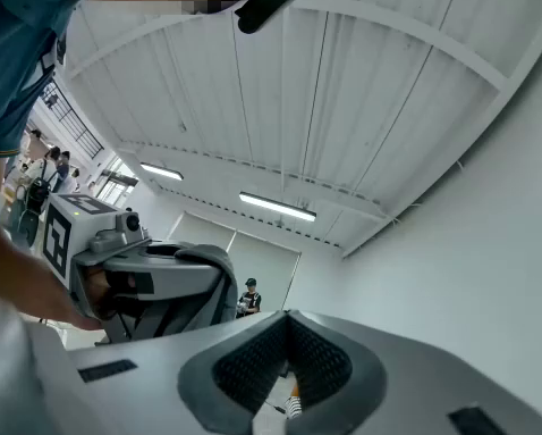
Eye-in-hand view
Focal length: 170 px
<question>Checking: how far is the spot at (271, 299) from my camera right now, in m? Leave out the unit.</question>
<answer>3.31</answer>
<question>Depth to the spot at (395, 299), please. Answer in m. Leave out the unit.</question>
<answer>1.33</answer>
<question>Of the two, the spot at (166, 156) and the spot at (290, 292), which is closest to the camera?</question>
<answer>spot at (166, 156)</answer>
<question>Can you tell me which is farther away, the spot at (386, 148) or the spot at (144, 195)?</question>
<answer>spot at (144, 195)</answer>
